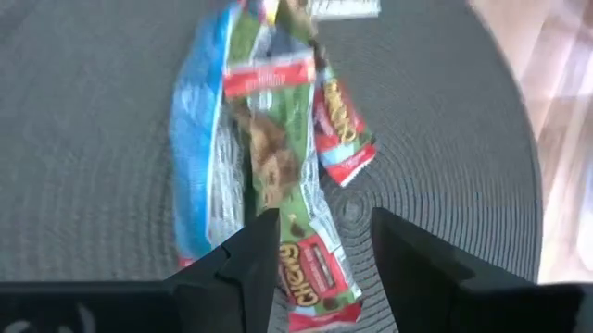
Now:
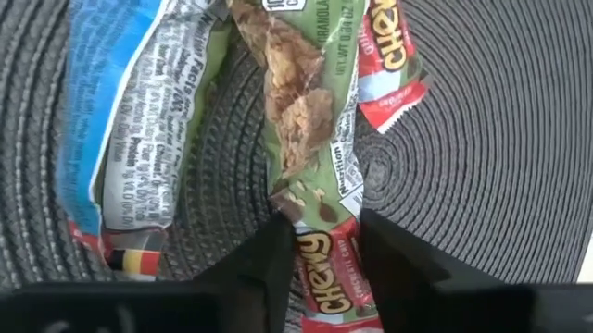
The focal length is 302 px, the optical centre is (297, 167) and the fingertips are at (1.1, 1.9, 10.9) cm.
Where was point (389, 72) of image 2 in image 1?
[345, 144]
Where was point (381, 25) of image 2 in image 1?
[335, 117]
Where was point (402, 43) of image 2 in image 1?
[352, 125]
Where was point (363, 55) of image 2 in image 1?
[326, 136]
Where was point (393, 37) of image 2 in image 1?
[345, 122]
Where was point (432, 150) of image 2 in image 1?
[392, 189]
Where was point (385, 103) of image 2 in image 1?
[346, 164]
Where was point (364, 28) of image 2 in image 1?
[324, 119]
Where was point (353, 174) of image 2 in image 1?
[320, 203]
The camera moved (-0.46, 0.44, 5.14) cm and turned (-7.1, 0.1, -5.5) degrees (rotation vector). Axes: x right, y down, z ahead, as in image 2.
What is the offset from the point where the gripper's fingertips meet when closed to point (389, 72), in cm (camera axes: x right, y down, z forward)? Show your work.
Same point in image 1: (345, 144)
Lens distortion: small
Corrected for the turn = (345, 144) rotated by (7.1, -0.1, 5.5) degrees = (349, 111)
Parallax in x = 349 - 389 = -40 px
Pixels from centre = 349 - 297 = 52 px
Depth = (focal length * move right - pixels from centre * move ahead) / parallax = (302 * (-0.46) - 52 * 5.14) / (-40) = (-138.92 - 267.28) / (-40) = -406.2 / (-40) = 10.2 cm
Right of the camera = (x - centre x) * depth / focal length = (389 - 297) * 10.2 / 302 = 3.1 cm
Down from the camera = (y - centre y) * depth / focal length = (72 - 167) * 10.2 / 302 = -3.2 cm
From the fingertips = (right, down, depth) - fingertips = (3.1, -3.2, 10.2) - (1.1, 1.9, 10.9) = (2.0, -5.1, -0.7) cm
Between the fingers? no
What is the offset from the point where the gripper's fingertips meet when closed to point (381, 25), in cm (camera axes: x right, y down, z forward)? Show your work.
Same point in image 1: (335, 117)
Lens distortion: small
Corrected for the turn = (335, 117) rotated by (7.1, -0.1, 5.5) degrees = (342, 82)
Parallax in y = 82 - 25 = 57 px
Pixels from centre = 82 - 167 = -85 px
Depth = (focal length * move down - pixels from centre * move ahead) / parallax = (302 * 0.44 - (-85) * 5.14) / 57 = (132.88 - (-436.9)) / 57 = 569.78 / 57 = 10.0 cm
Right of the camera = (x - centre x) * depth / focal length = (381 - 297) * 10.0 / 302 = 2.8 cm
Down from the camera = (y - centre y) * depth / focal length = (25 - 167) * 10.0 / 302 = -4.7 cm
From the fingertips = (right, down, depth) - fingertips = (2.8, -4.7, 10.0) - (1.1, 1.9, 10.9) = (1.7, -6.6, -0.9) cm
Between the fingers? no
